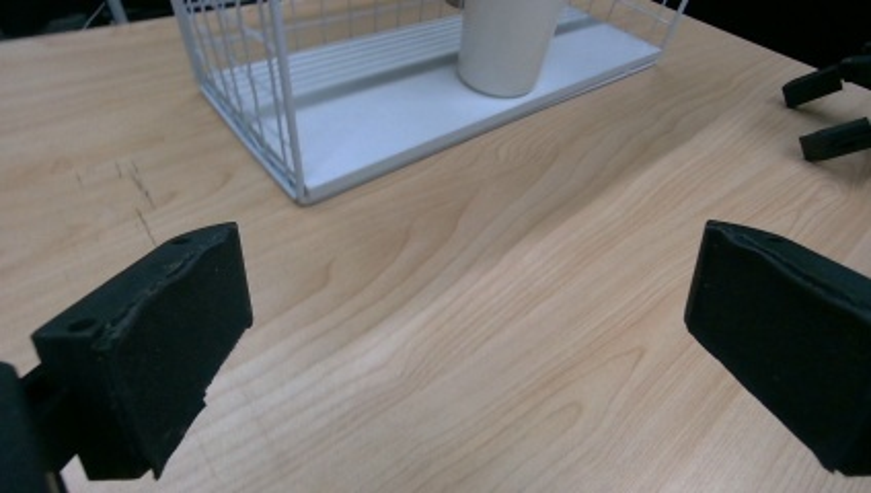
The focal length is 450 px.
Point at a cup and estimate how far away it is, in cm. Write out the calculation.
Location: (510, 25)
Edges: (461, 48), (547, 48)
Size in the image = 547 - 461 = 86 px
True size: about 6.2 cm
Distance = focal length * true size / size in the image = 450 * 6.2 / 86 = 32.4 cm
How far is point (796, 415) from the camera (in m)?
0.07
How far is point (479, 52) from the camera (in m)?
0.32
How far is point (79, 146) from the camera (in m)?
0.28
